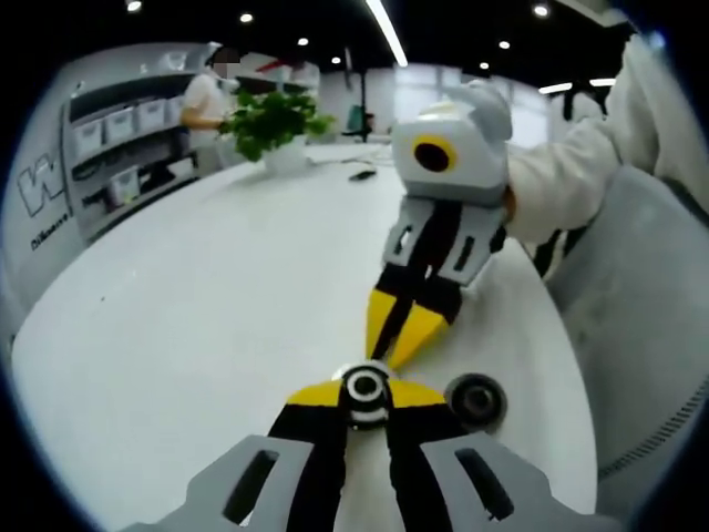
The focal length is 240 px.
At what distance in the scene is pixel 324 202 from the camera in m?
0.438

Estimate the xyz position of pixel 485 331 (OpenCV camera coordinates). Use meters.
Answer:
(0.104, 0.050, 0.173)

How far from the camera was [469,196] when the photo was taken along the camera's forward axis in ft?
0.473

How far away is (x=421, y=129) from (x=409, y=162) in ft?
0.088

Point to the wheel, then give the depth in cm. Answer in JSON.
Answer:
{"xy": [363, 386], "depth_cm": 12.8}

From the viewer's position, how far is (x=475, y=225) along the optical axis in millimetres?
142

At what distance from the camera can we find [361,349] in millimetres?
166

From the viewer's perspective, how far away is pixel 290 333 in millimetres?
178

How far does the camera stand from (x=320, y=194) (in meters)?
0.480

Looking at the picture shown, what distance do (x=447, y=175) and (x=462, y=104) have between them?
0.163ft

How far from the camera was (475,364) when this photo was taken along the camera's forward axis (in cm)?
14.9

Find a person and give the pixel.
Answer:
[205,95]

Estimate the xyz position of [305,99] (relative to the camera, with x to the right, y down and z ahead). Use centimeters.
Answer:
(-17.3, -53.1, 56.8)

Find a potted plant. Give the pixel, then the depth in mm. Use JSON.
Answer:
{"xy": [271, 116], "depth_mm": 529}

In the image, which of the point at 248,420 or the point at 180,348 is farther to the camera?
the point at 180,348

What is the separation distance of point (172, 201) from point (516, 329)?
98.2 centimetres

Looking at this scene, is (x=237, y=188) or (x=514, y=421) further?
(x=237, y=188)

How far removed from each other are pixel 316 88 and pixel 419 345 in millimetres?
4939

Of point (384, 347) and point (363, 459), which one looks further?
point (384, 347)

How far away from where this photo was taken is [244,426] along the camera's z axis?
111 mm
